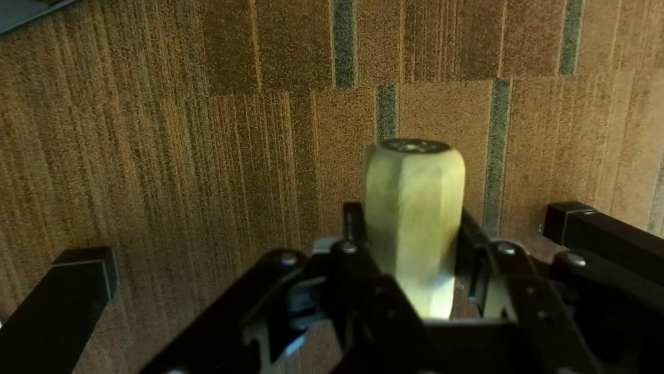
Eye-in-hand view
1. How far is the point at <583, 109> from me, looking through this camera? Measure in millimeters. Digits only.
1151
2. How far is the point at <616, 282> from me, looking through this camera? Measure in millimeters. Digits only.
110
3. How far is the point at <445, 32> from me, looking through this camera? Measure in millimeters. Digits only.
984
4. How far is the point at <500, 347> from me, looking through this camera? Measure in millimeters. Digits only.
89
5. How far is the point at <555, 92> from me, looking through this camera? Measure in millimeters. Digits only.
1112
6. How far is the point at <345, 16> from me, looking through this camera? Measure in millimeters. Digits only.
911
